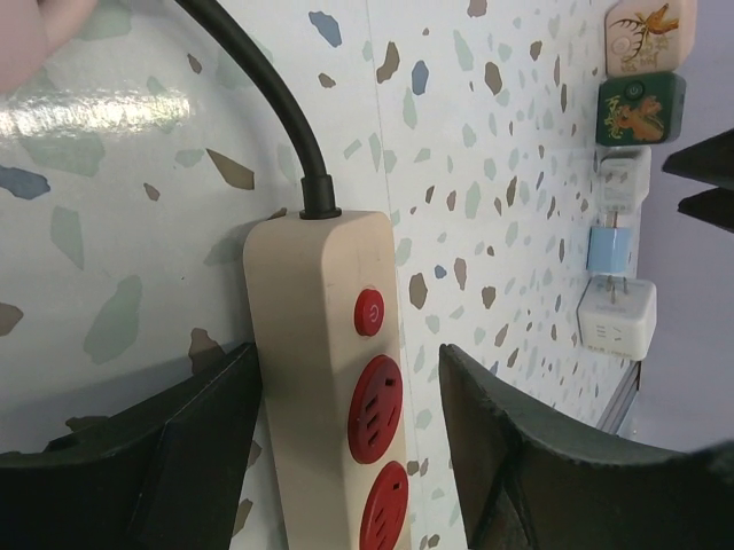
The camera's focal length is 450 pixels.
Sorting by position in the frame with the lowest in the image listed first, which of the dark green adapter cube near (x=640, y=108) or the white plug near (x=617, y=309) comes first?
[A] the dark green adapter cube [B] the white plug
B

If rows were numbered upward starting from the bottom edge, which of the white plug or the dark green adapter cube near (x=640, y=108) would be in a lower-numbered row?
[A] the white plug [B] the dark green adapter cube
A

